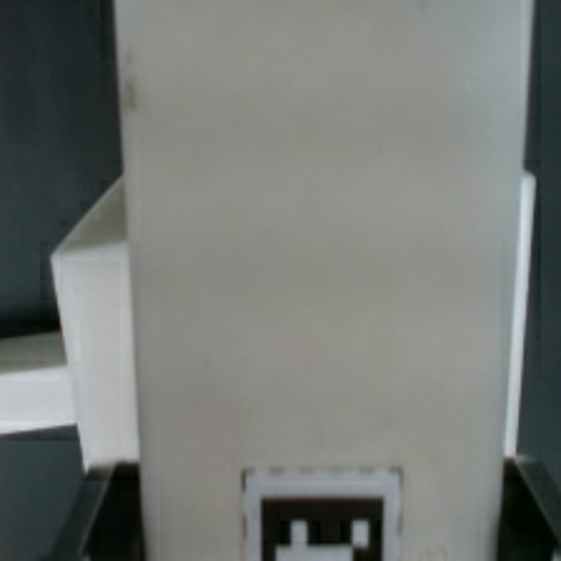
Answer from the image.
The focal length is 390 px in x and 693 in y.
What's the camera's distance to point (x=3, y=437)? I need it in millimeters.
Close to 245 mm.
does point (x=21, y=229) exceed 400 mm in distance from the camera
No.
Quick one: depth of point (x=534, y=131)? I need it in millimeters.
Somewhere near 231 mm.
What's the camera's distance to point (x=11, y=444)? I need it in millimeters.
Looks like 247 mm.
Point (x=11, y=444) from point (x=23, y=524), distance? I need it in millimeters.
I'd say 34 mm.
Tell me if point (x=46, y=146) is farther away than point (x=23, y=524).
No.
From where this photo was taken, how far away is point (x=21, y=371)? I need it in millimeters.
Roughly 218 mm from the viewpoint.
